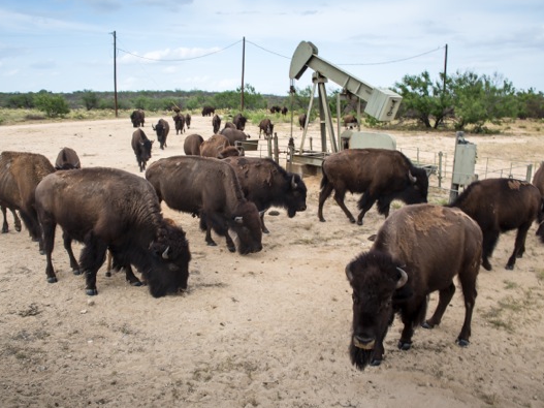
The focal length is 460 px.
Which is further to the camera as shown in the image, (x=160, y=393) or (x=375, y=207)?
(x=375, y=207)

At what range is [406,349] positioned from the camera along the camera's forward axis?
5.46 meters

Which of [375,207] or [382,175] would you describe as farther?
[375,207]

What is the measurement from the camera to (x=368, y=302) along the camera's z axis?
421 centimetres

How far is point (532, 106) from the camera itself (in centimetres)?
4354

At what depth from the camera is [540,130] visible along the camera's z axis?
31.9 m

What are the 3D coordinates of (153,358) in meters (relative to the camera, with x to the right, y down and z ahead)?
(-1.34, 1.75, 5.13)

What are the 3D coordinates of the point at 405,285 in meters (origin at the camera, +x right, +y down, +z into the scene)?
(1.35, 0.83, 4.66)

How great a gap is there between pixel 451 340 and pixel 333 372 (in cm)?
177

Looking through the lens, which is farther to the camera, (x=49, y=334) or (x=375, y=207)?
(x=375, y=207)

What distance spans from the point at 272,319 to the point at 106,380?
223cm

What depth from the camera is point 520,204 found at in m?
7.92

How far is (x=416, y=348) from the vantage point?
5.54 meters

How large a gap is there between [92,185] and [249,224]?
112 inches

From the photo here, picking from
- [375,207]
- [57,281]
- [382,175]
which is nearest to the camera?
[57,281]

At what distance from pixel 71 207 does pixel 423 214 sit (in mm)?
4929

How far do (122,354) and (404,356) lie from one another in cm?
326

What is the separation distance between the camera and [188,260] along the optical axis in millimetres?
6682

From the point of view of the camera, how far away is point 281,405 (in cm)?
445

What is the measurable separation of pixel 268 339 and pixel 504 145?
904 inches

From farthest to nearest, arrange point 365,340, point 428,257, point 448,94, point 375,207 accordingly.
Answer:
point 448,94, point 375,207, point 428,257, point 365,340

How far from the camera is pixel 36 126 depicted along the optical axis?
32.2 meters

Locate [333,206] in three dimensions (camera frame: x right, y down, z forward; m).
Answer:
(1.67, 0.06, 12.37)
